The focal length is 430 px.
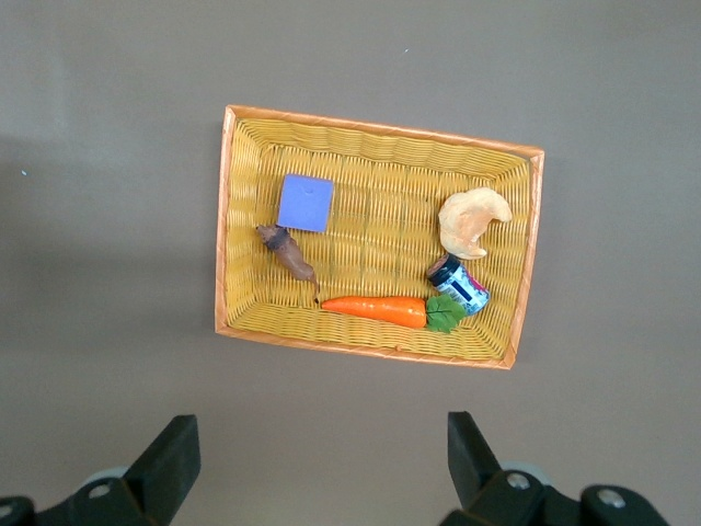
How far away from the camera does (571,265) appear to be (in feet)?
1.952

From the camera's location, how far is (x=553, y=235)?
1.933 ft

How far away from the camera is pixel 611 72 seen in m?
0.562

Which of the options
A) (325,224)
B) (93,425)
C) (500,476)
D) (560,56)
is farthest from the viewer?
(93,425)

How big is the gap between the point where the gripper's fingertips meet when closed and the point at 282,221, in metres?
0.379

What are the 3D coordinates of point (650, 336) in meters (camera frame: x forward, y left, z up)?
(0.611, -0.432, -0.105)

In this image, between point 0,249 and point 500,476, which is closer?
point 500,476

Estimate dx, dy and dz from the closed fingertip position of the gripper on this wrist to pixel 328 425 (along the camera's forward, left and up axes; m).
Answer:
(0.456, 0.026, -0.176)

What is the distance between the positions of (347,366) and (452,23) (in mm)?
486

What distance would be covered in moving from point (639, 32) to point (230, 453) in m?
0.813

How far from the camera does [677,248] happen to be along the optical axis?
594 mm

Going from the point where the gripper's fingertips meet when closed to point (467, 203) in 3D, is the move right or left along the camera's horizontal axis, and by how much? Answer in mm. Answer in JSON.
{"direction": "right", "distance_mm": 155}

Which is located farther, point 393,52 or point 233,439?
point 233,439

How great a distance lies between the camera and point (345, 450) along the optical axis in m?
0.625

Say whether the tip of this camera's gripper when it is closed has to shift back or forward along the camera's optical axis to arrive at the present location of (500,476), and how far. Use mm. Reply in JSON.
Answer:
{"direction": "back", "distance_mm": 55}

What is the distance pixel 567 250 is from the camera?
59.2cm

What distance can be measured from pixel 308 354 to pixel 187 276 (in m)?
0.201

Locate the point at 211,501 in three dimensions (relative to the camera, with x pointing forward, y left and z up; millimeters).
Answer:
(632, 212, -356)

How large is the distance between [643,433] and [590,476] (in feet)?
0.332

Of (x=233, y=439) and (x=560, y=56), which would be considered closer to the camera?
(x=560, y=56)

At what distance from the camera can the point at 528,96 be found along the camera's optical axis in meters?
0.565

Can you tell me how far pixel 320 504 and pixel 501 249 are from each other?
1.512ft

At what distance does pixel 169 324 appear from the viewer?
59.7 centimetres

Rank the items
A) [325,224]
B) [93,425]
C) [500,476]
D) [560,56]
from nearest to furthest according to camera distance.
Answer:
[500,476] → [325,224] → [560,56] → [93,425]

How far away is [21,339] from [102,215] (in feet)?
0.709

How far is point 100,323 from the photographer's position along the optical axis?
595 millimetres

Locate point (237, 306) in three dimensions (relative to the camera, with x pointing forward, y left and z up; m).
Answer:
(0.552, 0.151, -0.054)
